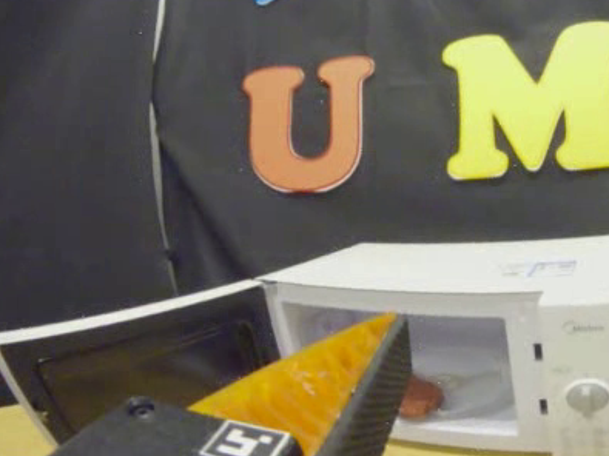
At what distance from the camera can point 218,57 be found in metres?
1.085

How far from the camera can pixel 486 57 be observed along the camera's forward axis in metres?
0.824

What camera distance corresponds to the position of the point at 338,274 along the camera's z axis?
2.022 feet

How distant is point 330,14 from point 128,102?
54.4 centimetres

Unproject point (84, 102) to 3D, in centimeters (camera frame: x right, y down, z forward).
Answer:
(-58.0, -29.9, 113.2)

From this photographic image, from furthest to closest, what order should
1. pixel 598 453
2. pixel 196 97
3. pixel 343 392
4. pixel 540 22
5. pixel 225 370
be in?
pixel 196 97
pixel 540 22
pixel 225 370
pixel 598 453
pixel 343 392

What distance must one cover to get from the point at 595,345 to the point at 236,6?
3.500 feet

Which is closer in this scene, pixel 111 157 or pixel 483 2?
pixel 483 2

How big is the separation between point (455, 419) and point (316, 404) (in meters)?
0.510

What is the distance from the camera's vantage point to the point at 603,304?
14.24 inches

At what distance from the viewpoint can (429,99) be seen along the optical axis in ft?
2.950

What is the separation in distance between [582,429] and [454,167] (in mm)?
615

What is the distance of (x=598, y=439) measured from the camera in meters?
0.382

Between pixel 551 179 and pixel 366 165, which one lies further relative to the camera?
pixel 366 165

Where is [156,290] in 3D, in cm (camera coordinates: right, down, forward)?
(-35.8, 17.5, 113.5)

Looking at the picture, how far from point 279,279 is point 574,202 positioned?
0.522 m

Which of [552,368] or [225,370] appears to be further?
[225,370]

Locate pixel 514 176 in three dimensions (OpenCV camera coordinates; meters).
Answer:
(0.370, -0.100, 0.816)

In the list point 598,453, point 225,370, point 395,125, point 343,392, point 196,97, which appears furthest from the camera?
point 196,97

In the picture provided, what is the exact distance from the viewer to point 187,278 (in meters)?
1.143

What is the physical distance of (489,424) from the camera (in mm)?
514

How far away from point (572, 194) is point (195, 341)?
655mm

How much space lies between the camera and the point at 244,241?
1091 mm
